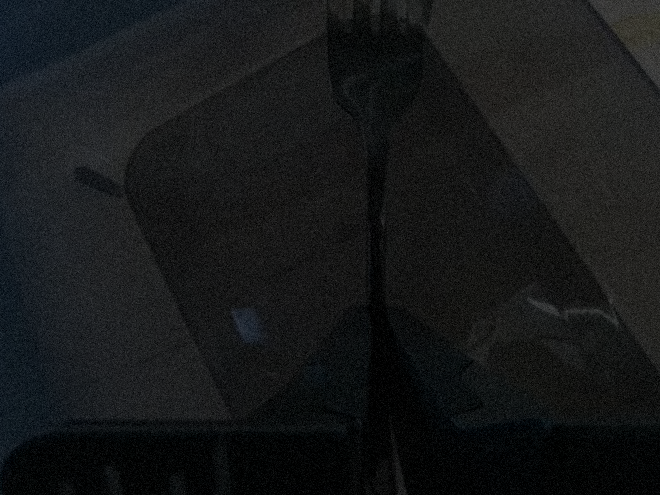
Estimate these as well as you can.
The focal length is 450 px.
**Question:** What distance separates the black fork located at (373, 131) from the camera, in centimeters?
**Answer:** 11.5 cm

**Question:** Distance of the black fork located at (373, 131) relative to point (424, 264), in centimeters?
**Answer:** 5.1 cm

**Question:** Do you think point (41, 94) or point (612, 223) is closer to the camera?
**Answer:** Point (612, 223)

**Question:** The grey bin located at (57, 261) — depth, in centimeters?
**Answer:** 16.1 cm

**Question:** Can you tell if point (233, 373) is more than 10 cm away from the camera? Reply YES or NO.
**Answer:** YES

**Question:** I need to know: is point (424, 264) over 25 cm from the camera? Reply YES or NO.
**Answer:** NO

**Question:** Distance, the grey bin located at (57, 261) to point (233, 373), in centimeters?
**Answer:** 7.7 cm

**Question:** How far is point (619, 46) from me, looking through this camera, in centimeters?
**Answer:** 15.2 cm

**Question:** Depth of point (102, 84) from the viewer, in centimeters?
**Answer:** 17.1 cm

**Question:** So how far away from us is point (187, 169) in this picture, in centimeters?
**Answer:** 16.1 cm

